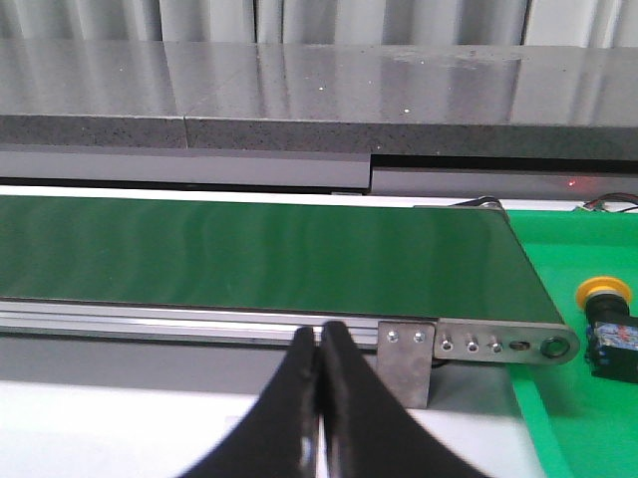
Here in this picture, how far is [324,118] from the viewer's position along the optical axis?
1.809 feet

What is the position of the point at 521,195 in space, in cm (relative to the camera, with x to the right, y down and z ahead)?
(23.2, -3.9, 57.1)

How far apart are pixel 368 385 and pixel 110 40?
3.636ft

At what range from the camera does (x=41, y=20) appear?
1011 mm

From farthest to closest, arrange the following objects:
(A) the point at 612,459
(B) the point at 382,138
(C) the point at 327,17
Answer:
(C) the point at 327,17 → (B) the point at 382,138 → (A) the point at 612,459

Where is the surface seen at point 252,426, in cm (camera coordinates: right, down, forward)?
(-1.1, 3.0, 7.4)

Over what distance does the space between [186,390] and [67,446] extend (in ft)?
0.244

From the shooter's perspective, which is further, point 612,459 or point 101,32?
point 101,32

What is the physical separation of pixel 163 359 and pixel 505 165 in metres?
0.420

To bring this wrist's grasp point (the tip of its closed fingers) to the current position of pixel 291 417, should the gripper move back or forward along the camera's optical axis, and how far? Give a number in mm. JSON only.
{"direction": "back", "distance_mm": 41}

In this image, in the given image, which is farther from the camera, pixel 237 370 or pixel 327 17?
pixel 327 17

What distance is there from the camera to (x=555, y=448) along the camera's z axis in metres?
0.246

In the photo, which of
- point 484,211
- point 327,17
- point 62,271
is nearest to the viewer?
point 62,271

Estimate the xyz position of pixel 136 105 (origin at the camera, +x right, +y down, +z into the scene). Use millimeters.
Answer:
(-226, -149, 593)

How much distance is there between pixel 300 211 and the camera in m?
0.411

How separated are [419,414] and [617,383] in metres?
0.134

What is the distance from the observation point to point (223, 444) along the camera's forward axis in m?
0.069

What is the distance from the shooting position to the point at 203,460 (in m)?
0.066

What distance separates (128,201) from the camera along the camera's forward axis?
16.90 inches

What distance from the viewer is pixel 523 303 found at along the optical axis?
0.297 metres

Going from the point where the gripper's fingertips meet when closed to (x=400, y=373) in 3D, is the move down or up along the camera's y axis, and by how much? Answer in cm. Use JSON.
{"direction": "down", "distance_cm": 5.8}

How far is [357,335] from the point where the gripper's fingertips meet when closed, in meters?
0.184

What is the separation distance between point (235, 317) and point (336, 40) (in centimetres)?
81.0

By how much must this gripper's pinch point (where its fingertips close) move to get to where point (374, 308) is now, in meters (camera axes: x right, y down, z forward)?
(0.031, 0.017, 0.179)

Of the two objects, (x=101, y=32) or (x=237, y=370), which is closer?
(x=237, y=370)

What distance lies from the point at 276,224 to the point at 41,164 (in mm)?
380

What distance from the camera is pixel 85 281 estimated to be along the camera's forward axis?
327 mm
